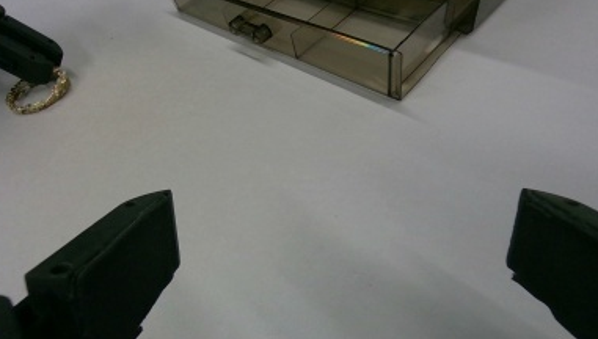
So how far away from us is point 360,189 in this picture? Measure in centimetres. Reply in plain English.

By my estimate, point 360,189 is 15.4 centimeters from the camera.

Point 305,313 is how far from the camera? Measure in centimetres. Reply in plain English.

From the lens, point 305,313 is about 12.4 centimeters away.

how far away is point 255,228 from the camera in this shot
Measure in centimetres. Reply in plain English.

From the viewpoint of this photo, point 255,228 is 15.1 centimeters away.

Depth to point 170,143, please. Measure in centimetres. Reply in plain English.

The depth of point 170,143 is 19.8 centimeters.

From this vantage point, how far off is point 21,51? Measure in centimetres. Reply in plain English.

From the viewpoint of this photo, point 21,51 is 24.6 centimeters away.

What's the 3D distance point 355,236 to point 360,189? Measure in centimetres. Reply in plain English.

Going straight from point 355,236 to point 360,189 covers 2.4 centimeters.

How far does the camera sit from point 355,236? Measure in centimetres. Reply in plain English.

The image puts point 355,236 at a depth of 14.0 centimeters.

